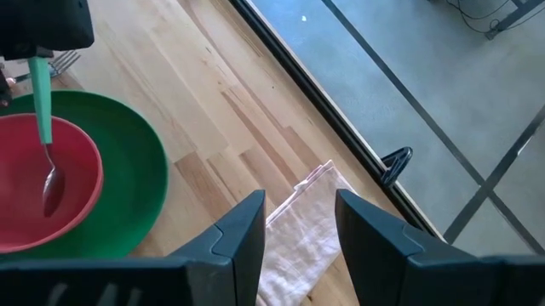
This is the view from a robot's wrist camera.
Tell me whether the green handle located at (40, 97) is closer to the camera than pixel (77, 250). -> Yes
